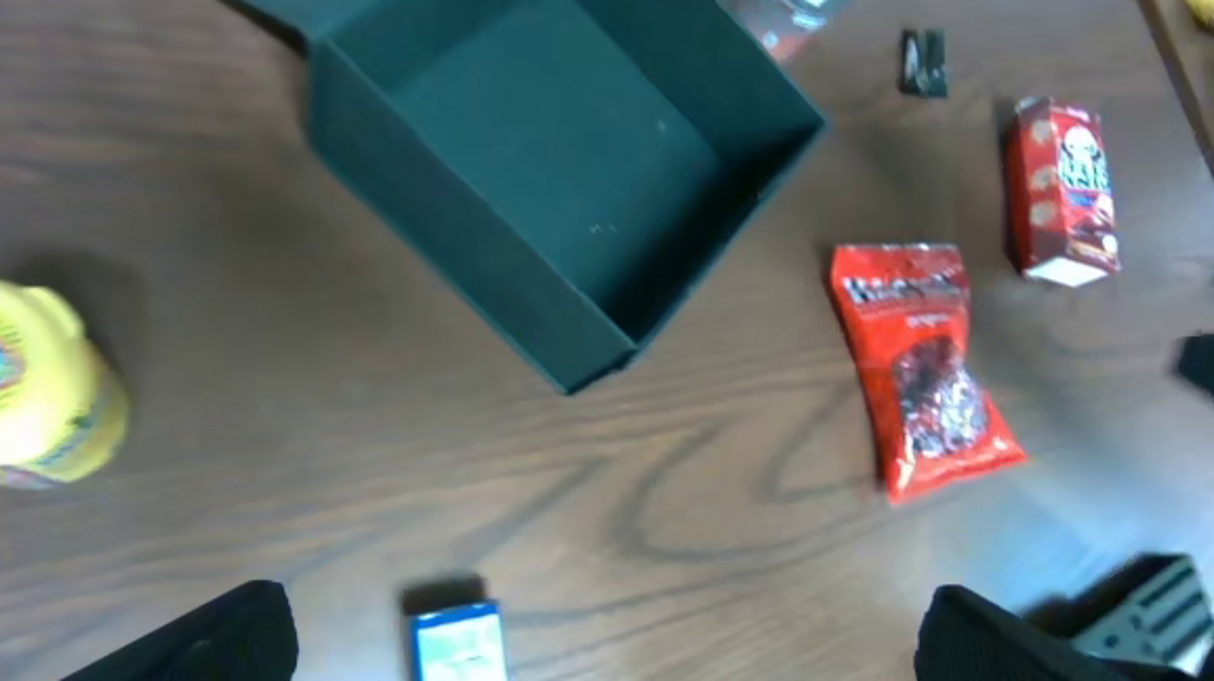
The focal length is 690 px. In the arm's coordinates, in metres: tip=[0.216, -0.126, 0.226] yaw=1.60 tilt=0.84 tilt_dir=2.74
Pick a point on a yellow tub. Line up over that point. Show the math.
Yellow tub: at (22, 391)
Spot straight below the gripper: (368, 587)
Error right in the picture: about -0.112 m
Error up in the picture: about 0.054 m
Picture right, in the arm's axes = (cos(yaw), sin(yaw)) = (cos(1.60), sin(1.60)) = (-0.029, 1.000)
Picture up, in the arm's axes = (-sin(yaw), cos(yaw)) = (-1.000, -0.029)
Move = error right * picture right + error up * picture up = -0.112 * (-0.029, 1.000) + 0.054 * (-1.000, -0.029) = (-0.051, -0.114) m
New position = tip + move = (0.216, -0.126) + (-0.051, -0.114) = (0.165, -0.240) m
Distance to move = sqrt((-0.051)^2 + (-0.114)^2) = 0.125 m
Lined up before the move (within 0.02 m)? 0.125 >= 0.02, so no
